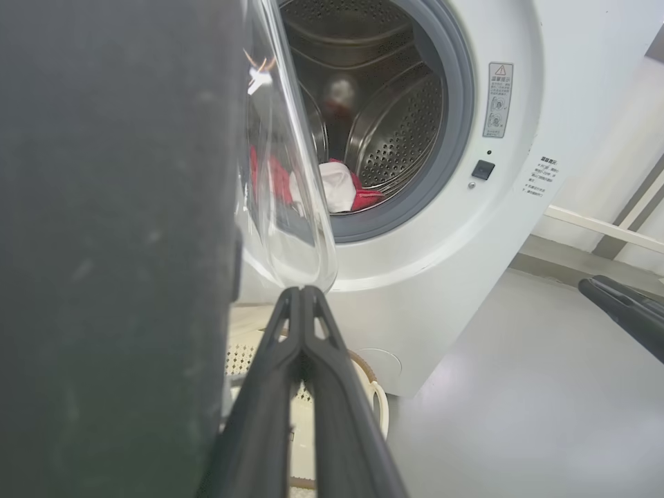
the perforated steel drum located at column 401, row 124 z distance from camera (centimeters) ... 74.1
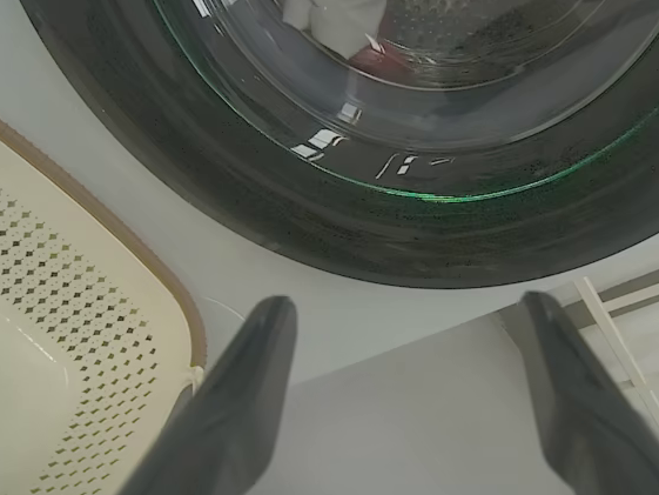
the surface at column 566, row 255 z distance from camera (centimeters) ... 37.4
